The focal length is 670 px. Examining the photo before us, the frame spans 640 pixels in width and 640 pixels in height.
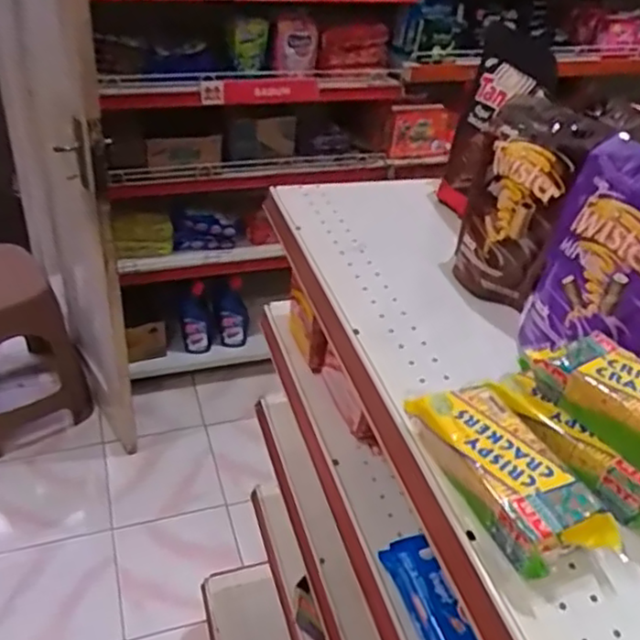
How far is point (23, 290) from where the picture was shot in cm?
161.6

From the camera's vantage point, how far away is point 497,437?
1.711 feet

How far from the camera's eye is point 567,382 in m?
0.545

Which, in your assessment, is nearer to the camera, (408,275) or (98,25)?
(408,275)

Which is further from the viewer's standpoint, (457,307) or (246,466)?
(246,466)

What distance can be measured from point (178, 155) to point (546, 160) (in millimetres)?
1200

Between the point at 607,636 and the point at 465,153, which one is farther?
the point at 465,153

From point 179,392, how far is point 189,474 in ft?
1.044

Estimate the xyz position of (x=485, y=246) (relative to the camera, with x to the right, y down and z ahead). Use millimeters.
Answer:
(179, -80, 727)

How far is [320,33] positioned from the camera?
1677mm

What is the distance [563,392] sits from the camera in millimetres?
550

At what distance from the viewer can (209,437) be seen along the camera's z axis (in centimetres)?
187.4

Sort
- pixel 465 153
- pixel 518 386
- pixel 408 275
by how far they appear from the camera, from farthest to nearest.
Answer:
pixel 408 275 → pixel 465 153 → pixel 518 386

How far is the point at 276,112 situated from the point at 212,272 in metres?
0.480

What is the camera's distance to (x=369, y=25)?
1.692m

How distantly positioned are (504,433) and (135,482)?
1407mm

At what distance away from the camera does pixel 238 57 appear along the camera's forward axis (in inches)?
64.60

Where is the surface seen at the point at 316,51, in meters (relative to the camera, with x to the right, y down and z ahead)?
(-0.010, -0.700, 1.718)

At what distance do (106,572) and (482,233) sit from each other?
49.94 inches

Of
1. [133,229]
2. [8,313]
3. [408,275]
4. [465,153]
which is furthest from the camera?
[133,229]

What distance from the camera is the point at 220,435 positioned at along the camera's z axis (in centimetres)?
189.0

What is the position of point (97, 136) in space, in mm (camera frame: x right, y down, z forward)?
(-414, -341, 1214)

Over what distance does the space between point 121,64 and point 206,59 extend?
8.02 inches
